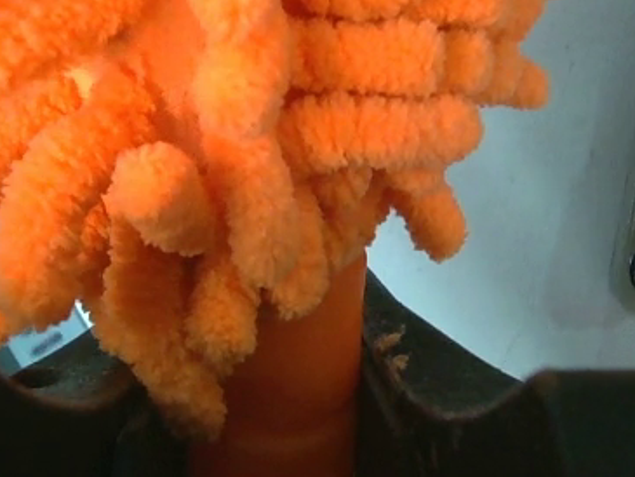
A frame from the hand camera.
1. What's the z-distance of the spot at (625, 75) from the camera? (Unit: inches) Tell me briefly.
12.4 inches, roughly.
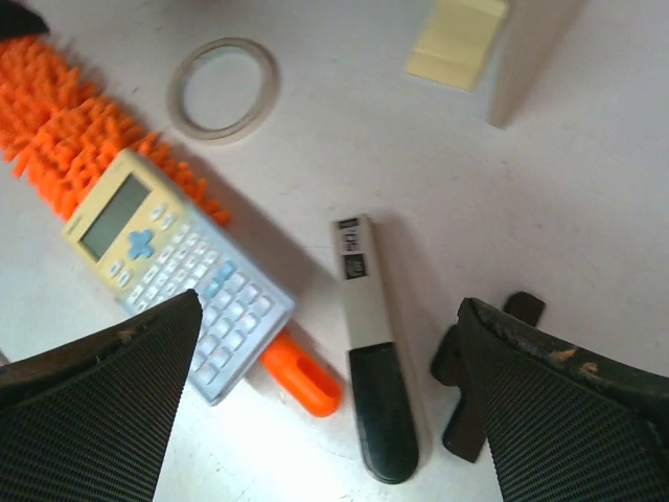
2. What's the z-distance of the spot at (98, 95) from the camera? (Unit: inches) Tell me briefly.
14.3 inches, roughly.
